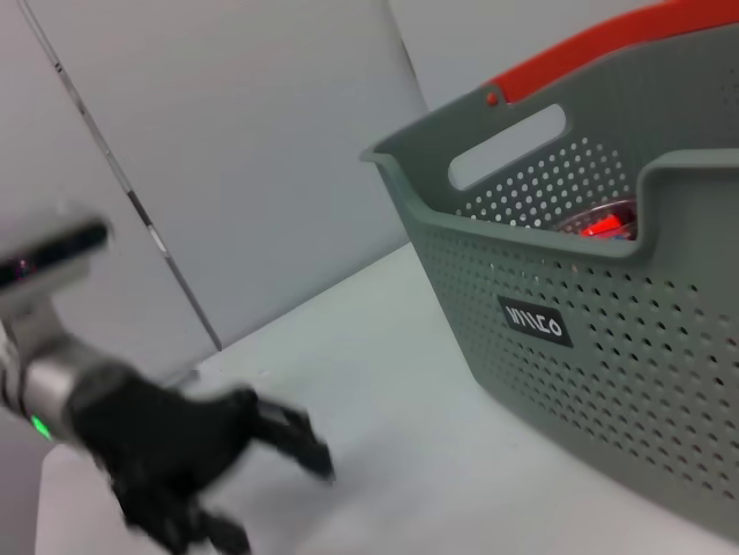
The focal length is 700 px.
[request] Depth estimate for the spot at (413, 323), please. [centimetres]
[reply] 68.8 centimetres.
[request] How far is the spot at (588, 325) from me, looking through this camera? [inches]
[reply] 12.5 inches.
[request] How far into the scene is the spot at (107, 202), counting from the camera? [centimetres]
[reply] 80.0 centimetres.
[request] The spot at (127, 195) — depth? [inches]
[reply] 31.7 inches.
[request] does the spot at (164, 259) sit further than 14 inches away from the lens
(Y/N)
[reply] Y.
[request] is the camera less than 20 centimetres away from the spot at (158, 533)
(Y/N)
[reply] N.
